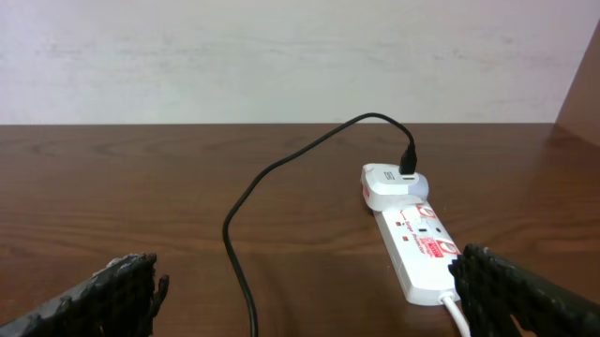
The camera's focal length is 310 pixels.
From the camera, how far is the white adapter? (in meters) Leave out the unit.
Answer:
0.338
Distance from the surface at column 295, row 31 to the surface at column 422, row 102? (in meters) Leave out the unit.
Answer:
0.283
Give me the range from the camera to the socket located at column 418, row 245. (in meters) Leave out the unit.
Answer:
0.299
